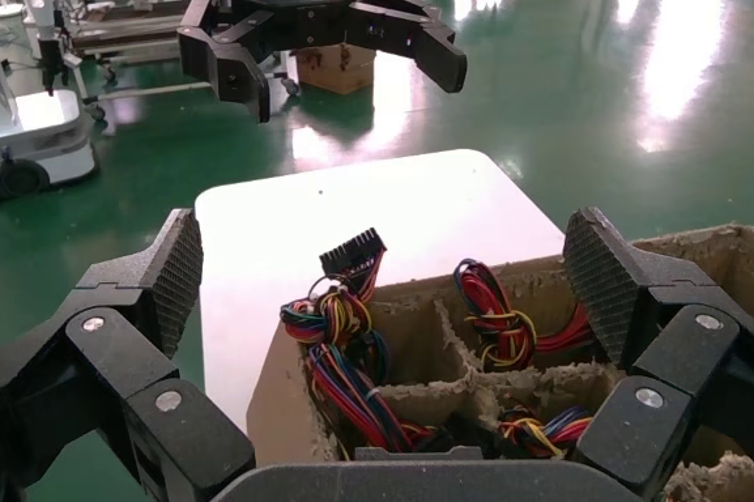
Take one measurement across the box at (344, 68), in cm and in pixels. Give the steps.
Real size ≈ 42.1 cm
Opposite edges: (297, 68), (373, 68)
Apparent size = 373 − 297 = 76 px
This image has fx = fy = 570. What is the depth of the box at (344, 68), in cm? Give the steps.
Depth = focal length × real size / apparent size = 570 × 42.1 / 76 = 315.8 cm
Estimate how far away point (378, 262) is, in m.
0.434
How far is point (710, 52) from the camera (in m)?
3.552
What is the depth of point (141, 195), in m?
2.363
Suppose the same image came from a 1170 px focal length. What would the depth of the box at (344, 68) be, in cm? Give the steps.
Depth = focal length × real size / apparent size = 1170 × 42.1 / 76 = 648.1 cm
